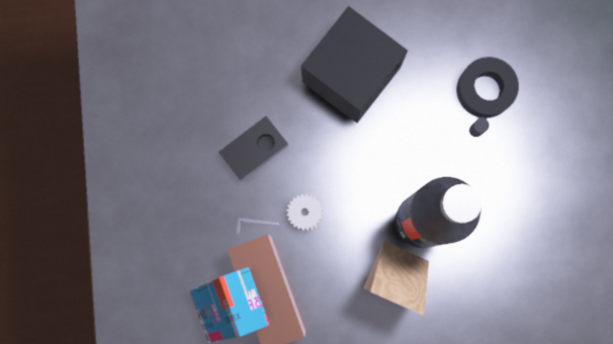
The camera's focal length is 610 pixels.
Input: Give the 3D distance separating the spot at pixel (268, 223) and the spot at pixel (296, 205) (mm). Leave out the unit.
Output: 38
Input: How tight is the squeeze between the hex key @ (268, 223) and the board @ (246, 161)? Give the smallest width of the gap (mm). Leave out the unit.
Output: 41
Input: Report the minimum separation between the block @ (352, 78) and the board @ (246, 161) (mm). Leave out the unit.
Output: 57
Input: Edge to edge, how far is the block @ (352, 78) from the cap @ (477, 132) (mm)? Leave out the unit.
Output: 101
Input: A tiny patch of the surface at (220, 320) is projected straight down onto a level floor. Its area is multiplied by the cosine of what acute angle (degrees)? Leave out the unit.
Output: 59
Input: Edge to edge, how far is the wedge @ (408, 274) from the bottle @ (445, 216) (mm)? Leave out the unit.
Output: 7
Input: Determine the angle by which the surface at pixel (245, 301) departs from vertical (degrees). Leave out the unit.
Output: 59
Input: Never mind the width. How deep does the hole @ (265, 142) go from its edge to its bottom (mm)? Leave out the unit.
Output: 11
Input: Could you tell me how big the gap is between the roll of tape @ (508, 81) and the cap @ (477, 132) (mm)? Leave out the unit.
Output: 6
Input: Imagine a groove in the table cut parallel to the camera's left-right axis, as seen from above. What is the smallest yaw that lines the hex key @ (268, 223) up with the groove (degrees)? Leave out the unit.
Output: 6
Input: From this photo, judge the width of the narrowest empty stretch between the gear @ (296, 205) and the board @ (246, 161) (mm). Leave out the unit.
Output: 51
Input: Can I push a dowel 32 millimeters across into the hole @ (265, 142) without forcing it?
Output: No
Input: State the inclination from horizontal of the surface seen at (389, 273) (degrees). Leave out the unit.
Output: 59
